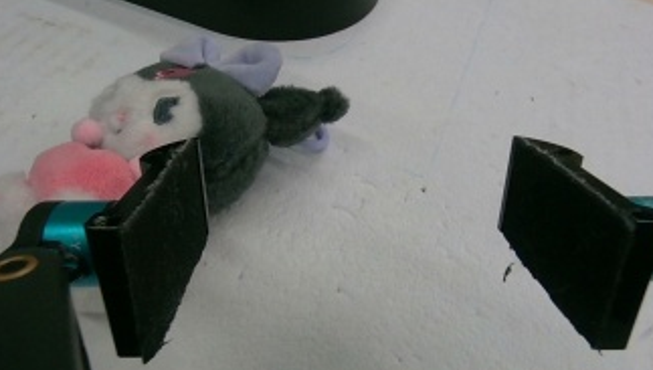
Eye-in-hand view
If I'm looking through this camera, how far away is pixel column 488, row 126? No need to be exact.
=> around 23 cm
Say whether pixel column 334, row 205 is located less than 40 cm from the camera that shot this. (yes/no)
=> yes
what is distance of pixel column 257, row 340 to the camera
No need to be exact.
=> around 15 cm
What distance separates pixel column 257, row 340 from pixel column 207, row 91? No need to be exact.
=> around 9 cm
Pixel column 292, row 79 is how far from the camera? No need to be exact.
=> around 24 cm
